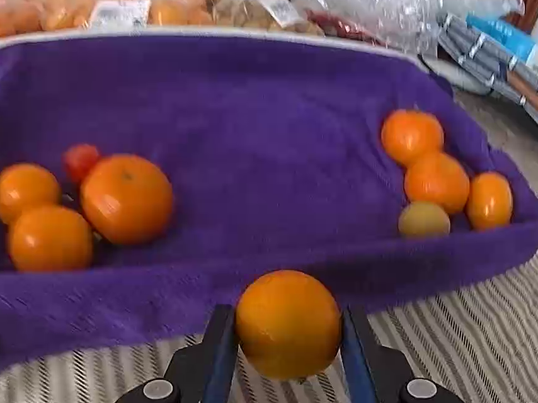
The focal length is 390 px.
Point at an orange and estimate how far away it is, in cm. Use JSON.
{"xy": [285, 315], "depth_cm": 10.5}
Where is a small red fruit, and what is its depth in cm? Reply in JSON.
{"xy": [82, 157], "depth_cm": 17.0}
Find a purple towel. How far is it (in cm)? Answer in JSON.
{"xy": [261, 131], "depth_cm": 24.3}
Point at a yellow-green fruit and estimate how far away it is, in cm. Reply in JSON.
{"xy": [421, 219], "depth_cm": 19.5}
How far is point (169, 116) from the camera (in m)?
0.234
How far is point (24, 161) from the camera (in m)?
0.179
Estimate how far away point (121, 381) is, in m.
0.129
